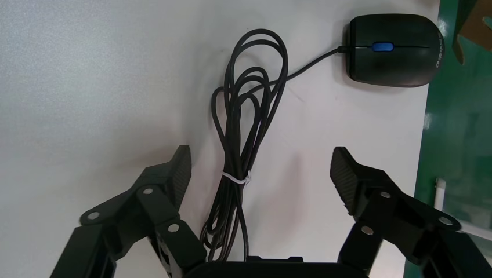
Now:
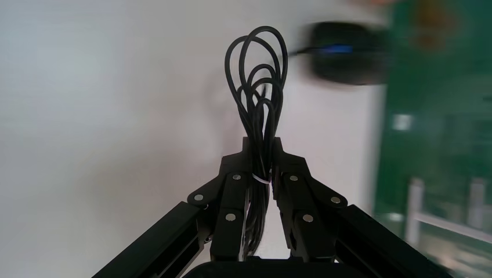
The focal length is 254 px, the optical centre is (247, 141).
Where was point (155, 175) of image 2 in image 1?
[196, 179]
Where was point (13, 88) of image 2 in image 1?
[47, 84]
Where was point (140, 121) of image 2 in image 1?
[181, 120]
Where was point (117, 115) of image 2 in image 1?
[156, 113]
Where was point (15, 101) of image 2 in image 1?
[50, 98]
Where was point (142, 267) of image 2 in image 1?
on the gripper
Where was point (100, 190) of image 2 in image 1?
hidden
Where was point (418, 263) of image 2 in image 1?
on the gripper
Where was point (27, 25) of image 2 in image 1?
[62, 13]
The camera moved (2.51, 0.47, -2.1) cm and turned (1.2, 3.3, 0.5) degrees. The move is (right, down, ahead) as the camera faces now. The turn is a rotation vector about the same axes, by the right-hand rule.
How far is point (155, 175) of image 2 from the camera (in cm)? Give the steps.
Match in image 1: (196, 179)
Lens distortion: small
With the camera's turn undone = (196, 179) rotated by (-1.2, -3.3, -0.5) degrees = (181, 186)
Shift in x = 181 - 155 = 26 px
Pixels from centre = 181 - 247 = -66 px
Depth = (focal length * move right - pixels from centre * move ahead) / shift = (254 * 2.51 - (-66) * (-2.1)) / 26 = (637.54 - 138.6) / 26 = 498.94 / 26 = 19.2 cm
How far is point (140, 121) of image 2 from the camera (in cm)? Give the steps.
Match in image 1: (181, 120)
Lens distortion: small
With the camera's turn undone = (181, 120) rotated by (-1.2, -3.3, -0.5) degrees = (165, 126)
Shift in x = 165 - 140 = 25 px
Pixels from centre = 165 - 247 = -82 px
Depth = (focal length * move right - pixels from centre * move ahead) / shift = (254 * 2.51 - (-82) * (-2.1)) / 25 = (637.54 - 172.2) / 25 = 465.34 / 25 = 18.6 cm
